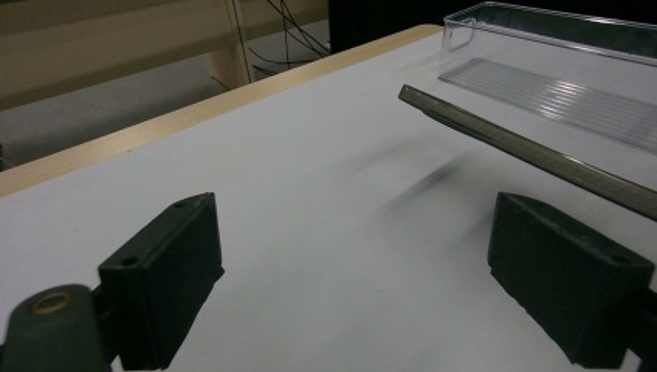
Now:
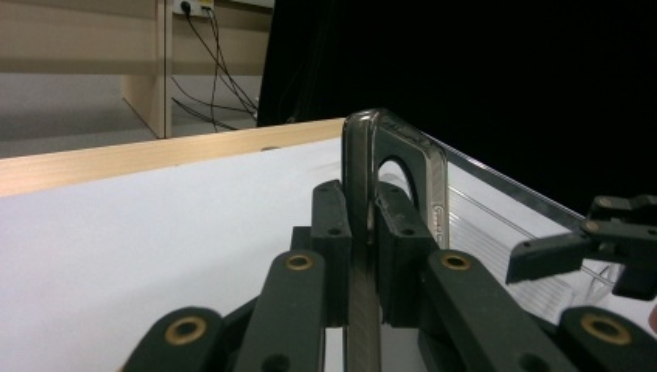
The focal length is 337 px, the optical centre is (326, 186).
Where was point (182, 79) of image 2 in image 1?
[257, 44]
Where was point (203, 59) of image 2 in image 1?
[271, 17]
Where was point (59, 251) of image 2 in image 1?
[230, 153]
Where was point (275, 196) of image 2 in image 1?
[371, 95]
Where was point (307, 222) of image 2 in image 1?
[404, 109]
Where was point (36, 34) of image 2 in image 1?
[140, 35]
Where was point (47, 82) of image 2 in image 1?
[153, 79]
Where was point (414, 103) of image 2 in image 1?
out of view
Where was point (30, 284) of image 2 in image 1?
[221, 172]
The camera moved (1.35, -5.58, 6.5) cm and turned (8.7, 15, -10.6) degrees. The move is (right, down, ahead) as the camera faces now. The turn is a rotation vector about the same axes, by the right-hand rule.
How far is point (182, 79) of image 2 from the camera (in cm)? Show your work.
In image 1: (257, 44)
Lens distortion: small
Corrected for the turn = (257, 44) rotated by (-8.7, -15, 10.6) degrees = (189, 74)
Parallax in x = 189 - 182 = 7 px, too small to triangulate
Depth: about 200.0 cm
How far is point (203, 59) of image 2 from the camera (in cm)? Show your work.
In image 1: (271, 17)
Lens distortion: small
Corrected for the turn = (271, 17) rotated by (-8.7, -15, 10.6) degrees = (210, 53)
Parallax in x = 210 - 203 = 7 px, too small to triangulate
Depth: about 157.5 cm
